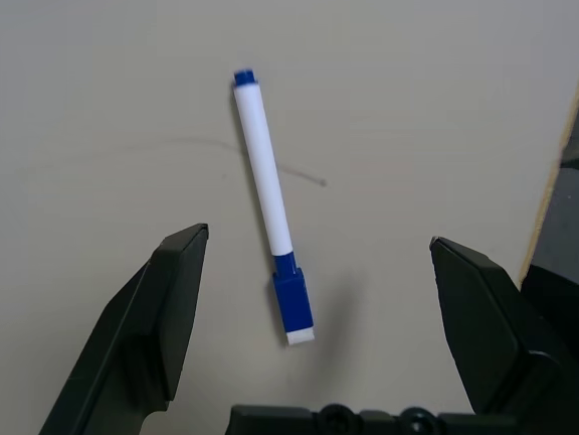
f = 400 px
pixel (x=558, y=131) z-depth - 18.7 cm
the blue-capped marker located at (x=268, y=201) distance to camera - 17.2 cm
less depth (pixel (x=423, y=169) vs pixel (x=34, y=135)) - pixel (x=34, y=135)
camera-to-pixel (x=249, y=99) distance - 16.1 cm
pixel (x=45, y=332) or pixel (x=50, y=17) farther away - pixel (x=45, y=332)
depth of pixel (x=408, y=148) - 18.0 cm
